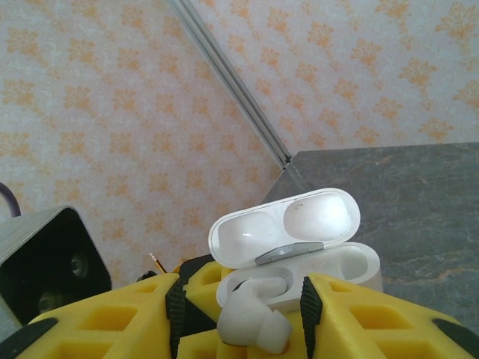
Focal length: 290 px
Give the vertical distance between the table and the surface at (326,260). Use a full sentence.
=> Relative to the table, the height of the surface at (326,260) is 334 mm.
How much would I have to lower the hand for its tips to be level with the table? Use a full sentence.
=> The tool tip's height over the table is 355 mm.
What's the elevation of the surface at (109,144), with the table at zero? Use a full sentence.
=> Relative to the table, the height of the surface at (109,144) is 352 mm.
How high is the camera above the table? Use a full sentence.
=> The lens's height over the table is 421 mm.
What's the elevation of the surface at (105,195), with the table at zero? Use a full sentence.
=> Measured up from the table, the surface at (105,195) is at 281 mm.
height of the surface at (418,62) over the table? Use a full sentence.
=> The surface at (418,62) is 177 mm above the table.
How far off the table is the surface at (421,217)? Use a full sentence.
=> Measured up from the table, the surface at (421,217) is at 0 mm.
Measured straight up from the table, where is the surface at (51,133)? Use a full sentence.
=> Measured up from the table, the surface at (51,133) is at 438 mm.
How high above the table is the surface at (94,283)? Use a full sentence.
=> Relative to the table, the height of the surface at (94,283) is 376 mm.
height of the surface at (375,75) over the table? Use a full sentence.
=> The surface at (375,75) is 172 mm above the table.
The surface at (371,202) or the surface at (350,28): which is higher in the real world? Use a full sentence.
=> The one that's higher is the surface at (350,28).
